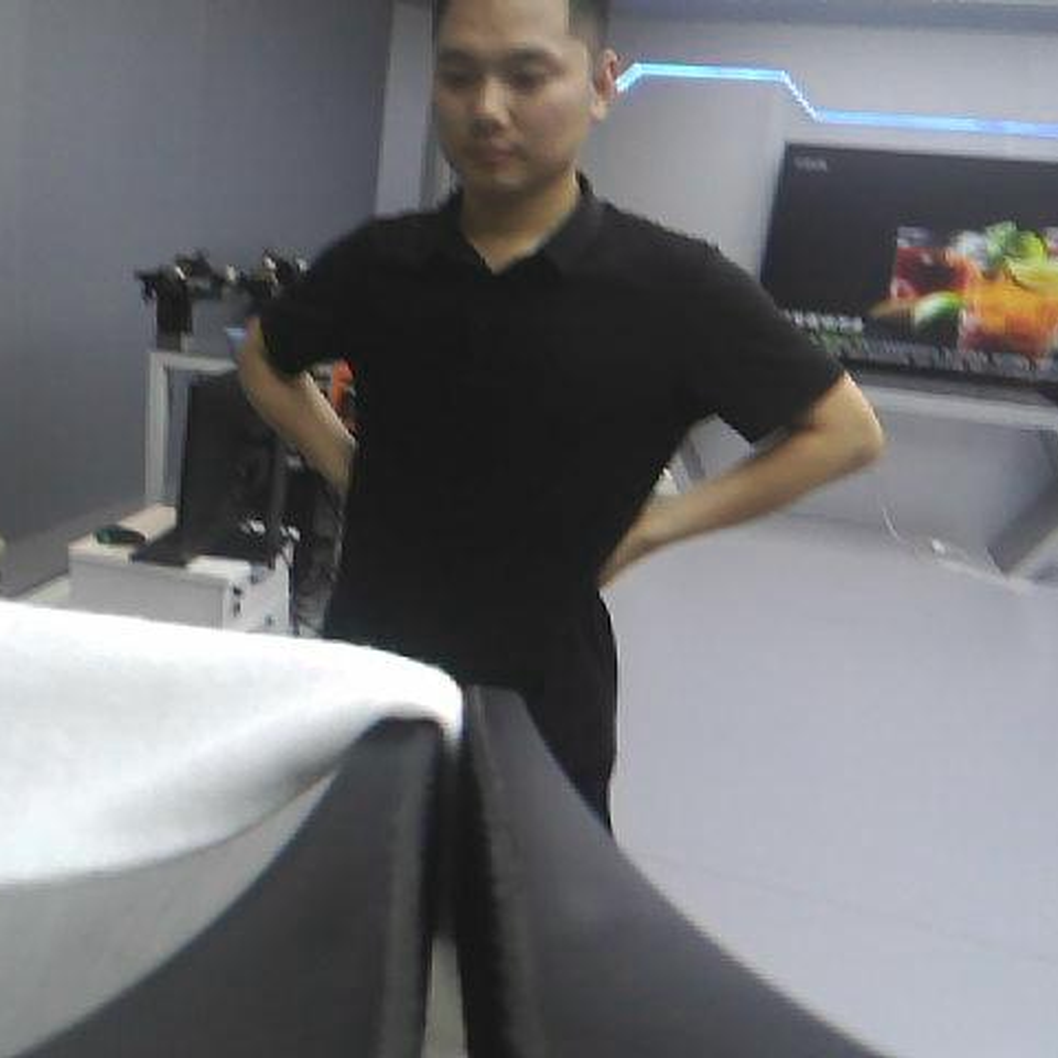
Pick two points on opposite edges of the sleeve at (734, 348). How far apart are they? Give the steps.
True span ≈ 13.2 cm
Edge pixels: (695, 309), (800, 412)
Span in pixels = sqrt((800 - 695)^2 + (412 - 309)^2) = 147 px
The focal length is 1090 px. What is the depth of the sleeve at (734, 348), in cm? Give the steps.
Distance = focal length * true span / span in pixels = 1090 * 13.2 / 147 = 97.9 cm
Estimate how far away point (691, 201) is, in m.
3.487
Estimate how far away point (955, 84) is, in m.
3.227
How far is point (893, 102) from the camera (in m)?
3.280
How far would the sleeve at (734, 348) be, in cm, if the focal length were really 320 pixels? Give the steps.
Distance = focal length * true span / span in pixels = 320 * 13.2 / 147 = 28.7 cm
